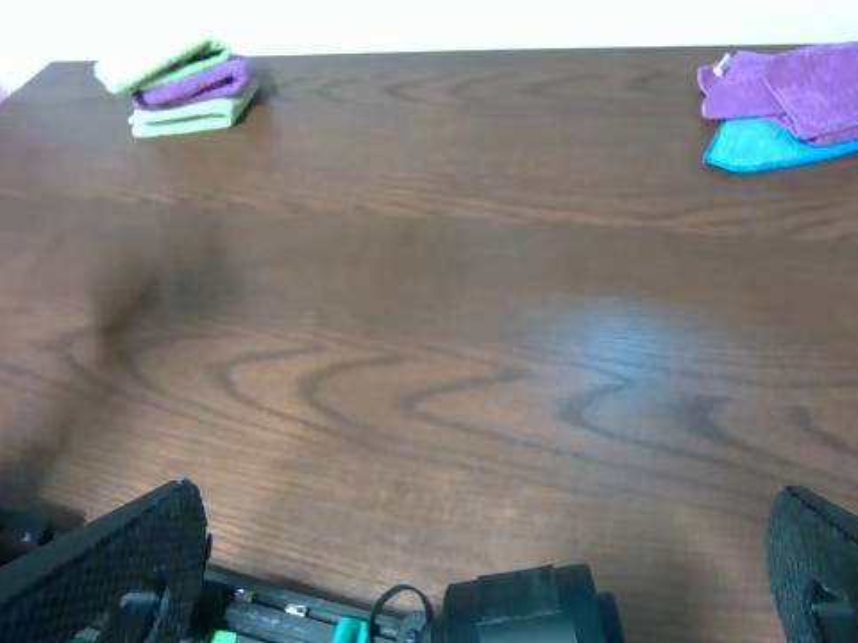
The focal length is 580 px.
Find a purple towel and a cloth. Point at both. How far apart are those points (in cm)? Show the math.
Purple towel: pixel (220, 81), depth ≈ 78.2 cm
Cloth: pixel (211, 115), depth ≈ 79.8 cm
Gap across the image ≈ 4.5 cm
Depth gap = 79.8 - 78.2 = 1.6 cm
Total distance = √(gap across the image² + depth gap²) = √(4.5² + 1.6²) = 4.8 cm
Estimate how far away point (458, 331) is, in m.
0.535
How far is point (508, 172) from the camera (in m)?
0.660
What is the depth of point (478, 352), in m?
0.517
